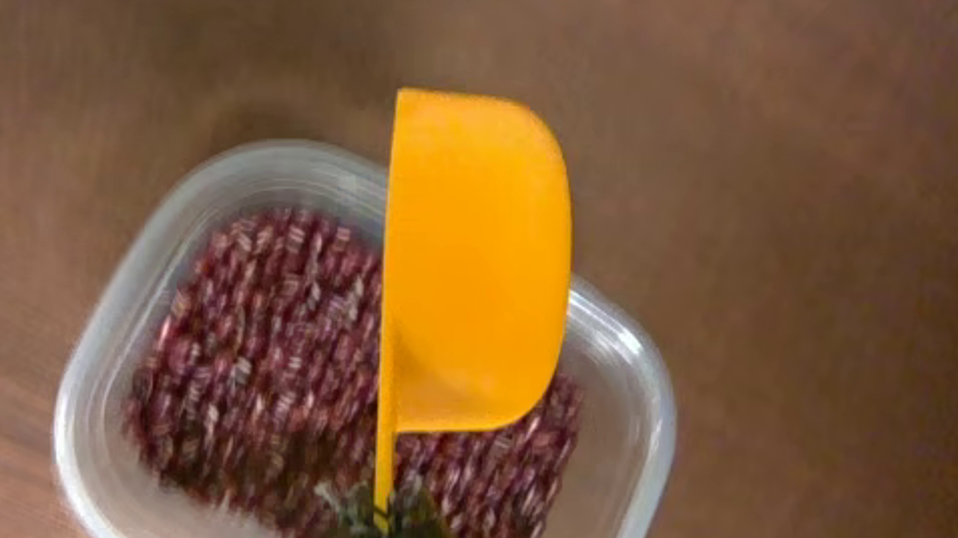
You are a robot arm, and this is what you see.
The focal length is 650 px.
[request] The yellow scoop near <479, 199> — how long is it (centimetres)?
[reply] Approx. 5.6 cm.
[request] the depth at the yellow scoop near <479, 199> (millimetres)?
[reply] Approx. 102 mm.
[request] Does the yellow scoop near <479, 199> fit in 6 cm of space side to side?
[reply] Yes.
